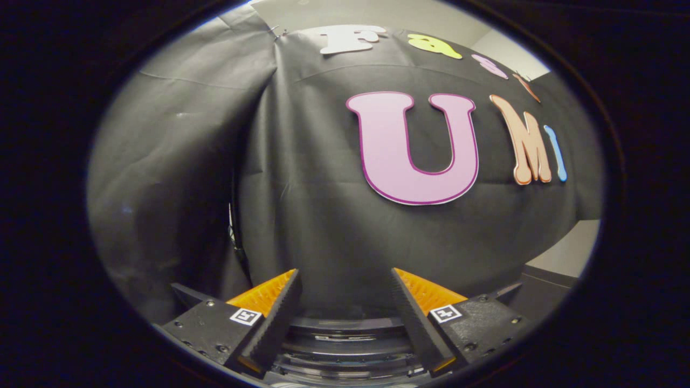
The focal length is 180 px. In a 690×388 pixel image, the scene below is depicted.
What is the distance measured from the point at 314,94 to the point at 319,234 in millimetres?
382

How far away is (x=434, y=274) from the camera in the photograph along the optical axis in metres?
0.320

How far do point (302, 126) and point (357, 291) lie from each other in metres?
0.435

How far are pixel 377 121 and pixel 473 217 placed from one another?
1.043 feet

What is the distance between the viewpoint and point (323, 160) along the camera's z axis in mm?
353

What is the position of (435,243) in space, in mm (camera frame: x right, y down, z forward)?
(176, 100, 325)

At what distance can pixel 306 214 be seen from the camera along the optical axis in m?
0.349

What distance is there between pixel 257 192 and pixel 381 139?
29.8 cm

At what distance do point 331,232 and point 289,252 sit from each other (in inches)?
4.29

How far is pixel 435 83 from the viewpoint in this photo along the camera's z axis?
0.326 m

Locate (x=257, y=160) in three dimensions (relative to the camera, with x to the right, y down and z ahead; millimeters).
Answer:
(-208, -104, 352)

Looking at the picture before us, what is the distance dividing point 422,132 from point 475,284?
42.9cm

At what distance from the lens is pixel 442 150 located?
329 mm

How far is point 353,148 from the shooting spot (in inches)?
13.79

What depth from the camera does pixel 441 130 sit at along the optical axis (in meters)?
0.328

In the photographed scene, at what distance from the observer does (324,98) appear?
355 millimetres

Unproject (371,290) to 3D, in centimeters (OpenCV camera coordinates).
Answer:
(4.8, 22.0, 33.3)

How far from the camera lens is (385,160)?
341mm
